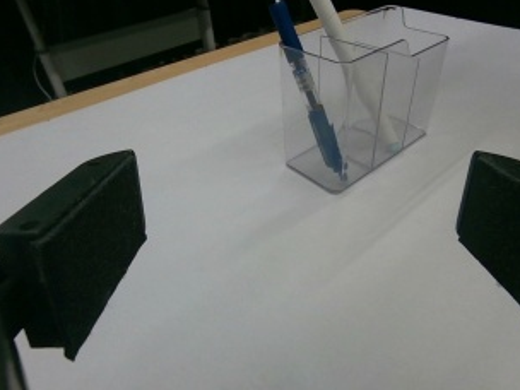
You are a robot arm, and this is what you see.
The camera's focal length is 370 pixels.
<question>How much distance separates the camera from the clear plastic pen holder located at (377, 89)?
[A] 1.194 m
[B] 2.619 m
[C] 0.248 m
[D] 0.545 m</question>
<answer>C</answer>
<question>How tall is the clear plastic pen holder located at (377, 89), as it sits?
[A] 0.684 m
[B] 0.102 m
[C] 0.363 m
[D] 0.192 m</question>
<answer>B</answer>
